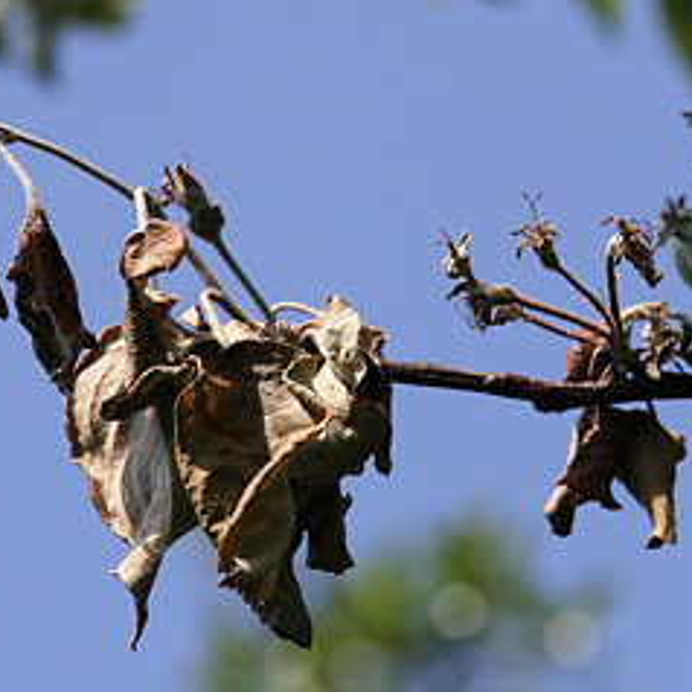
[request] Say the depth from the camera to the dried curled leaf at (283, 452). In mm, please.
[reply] In camera coordinates, the dried curled leaf at (283, 452) has a depth of 520 mm.
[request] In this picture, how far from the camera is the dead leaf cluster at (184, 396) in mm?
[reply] The dead leaf cluster at (184, 396) appears at a camera distance of 526 mm.
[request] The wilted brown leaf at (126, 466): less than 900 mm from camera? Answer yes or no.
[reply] yes
